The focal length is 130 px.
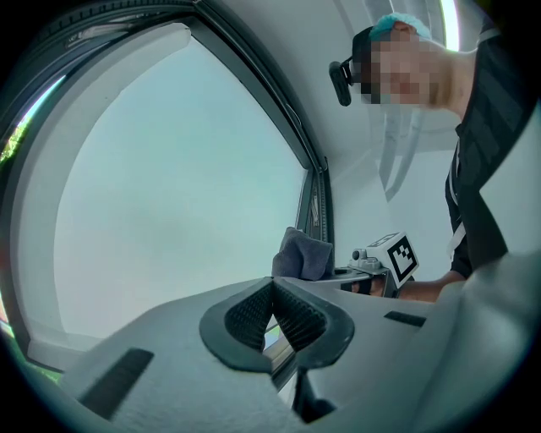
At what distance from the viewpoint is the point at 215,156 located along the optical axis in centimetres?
26.3

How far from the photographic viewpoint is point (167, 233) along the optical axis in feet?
0.630

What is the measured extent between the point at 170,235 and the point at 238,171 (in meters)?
0.218

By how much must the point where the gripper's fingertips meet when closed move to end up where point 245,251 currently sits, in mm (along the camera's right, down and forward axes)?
(-78, 48, 235)

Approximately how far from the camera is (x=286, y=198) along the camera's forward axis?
0.510 m

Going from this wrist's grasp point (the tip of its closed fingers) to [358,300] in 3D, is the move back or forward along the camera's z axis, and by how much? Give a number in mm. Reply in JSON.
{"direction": "back", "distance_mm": 49}

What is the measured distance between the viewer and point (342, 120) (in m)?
0.431

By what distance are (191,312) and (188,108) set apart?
337 millimetres

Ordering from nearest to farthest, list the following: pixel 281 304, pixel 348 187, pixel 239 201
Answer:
pixel 281 304, pixel 239 201, pixel 348 187

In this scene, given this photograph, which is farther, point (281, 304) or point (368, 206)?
point (368, 206)

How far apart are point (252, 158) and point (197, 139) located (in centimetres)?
16.4

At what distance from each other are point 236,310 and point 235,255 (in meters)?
0.269

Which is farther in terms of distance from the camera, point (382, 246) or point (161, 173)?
point (161, 173)

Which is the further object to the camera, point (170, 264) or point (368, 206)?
point (368, 206)

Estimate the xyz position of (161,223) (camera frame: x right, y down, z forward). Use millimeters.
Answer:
(-190, 14, 184)

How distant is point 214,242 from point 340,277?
0.832 ft

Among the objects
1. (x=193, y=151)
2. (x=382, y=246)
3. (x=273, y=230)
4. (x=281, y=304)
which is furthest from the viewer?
(x=273, y=230)

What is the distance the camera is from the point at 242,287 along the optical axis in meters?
0.084

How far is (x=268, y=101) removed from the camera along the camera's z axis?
33.0 cm

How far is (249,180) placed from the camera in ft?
1.148

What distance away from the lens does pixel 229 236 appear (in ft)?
0.992

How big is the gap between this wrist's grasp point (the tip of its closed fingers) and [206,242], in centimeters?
20.5

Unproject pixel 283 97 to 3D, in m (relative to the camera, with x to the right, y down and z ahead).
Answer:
(0.039, -0.354, 0.301)

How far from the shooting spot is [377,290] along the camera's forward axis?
0.134 m

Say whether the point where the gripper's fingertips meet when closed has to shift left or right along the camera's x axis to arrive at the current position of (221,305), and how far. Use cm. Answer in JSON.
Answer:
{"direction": "left", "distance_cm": 3.6}

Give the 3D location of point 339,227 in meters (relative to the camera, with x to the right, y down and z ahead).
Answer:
(0.322, 0.055, 0.553)

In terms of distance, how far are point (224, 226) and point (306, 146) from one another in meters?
0.436
